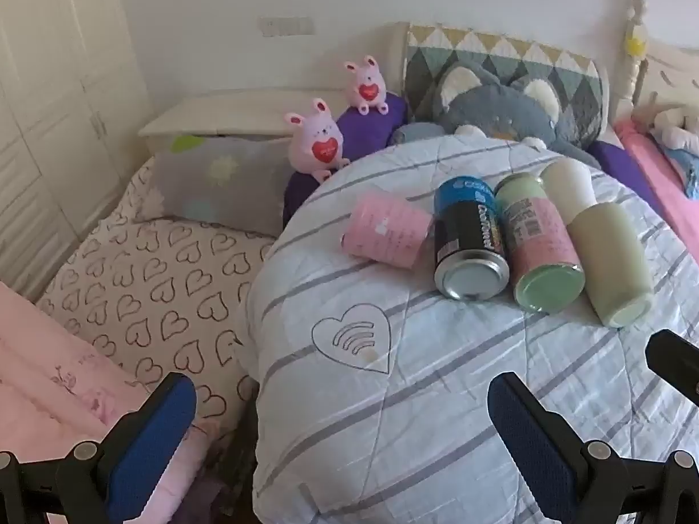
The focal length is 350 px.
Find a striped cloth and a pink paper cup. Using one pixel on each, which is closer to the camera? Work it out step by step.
Striped cloth: at (380, 448), depth ≈ 21.8 cm
Pink paper cup: at (386, 229), depth ≈ 29.4 cm
Depths: 21.8 < 29.4
Closer to the camera: striped cloth
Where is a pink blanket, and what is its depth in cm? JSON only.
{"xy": [56, 394], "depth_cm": 46.0}
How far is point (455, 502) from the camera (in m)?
0.187
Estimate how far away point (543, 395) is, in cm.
22.8
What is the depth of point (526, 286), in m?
0.263
